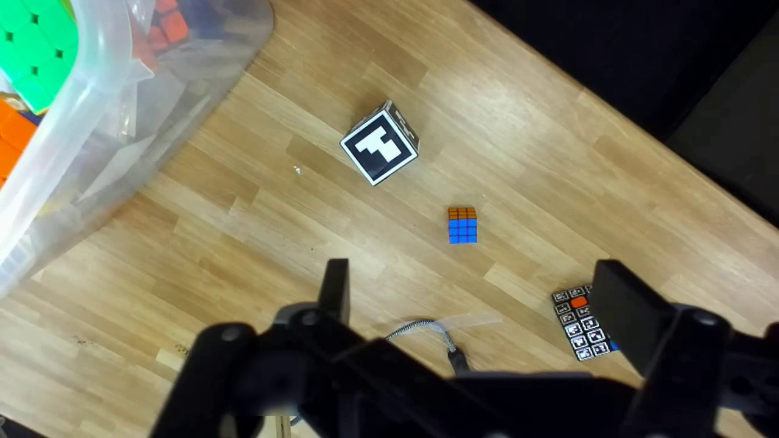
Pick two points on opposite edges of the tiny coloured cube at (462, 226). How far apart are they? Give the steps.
Actual size ≈ 4.0 cm
Endpoints: (462, 207), (462, 243)
Size in the image = 243 − 207 = 36 px
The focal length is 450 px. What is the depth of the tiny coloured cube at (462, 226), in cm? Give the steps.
Depth = focal length × actual size / size in the image = 450 × 4.0 / 36 = 50.0 cm
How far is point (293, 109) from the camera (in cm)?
47.8
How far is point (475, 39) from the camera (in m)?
0.431
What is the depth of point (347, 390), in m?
0.093
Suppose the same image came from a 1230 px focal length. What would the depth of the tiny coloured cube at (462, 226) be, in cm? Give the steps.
Depth = focal length × actual size / size in the image = 1230 × 4.0 / 36 = 136.7 cm
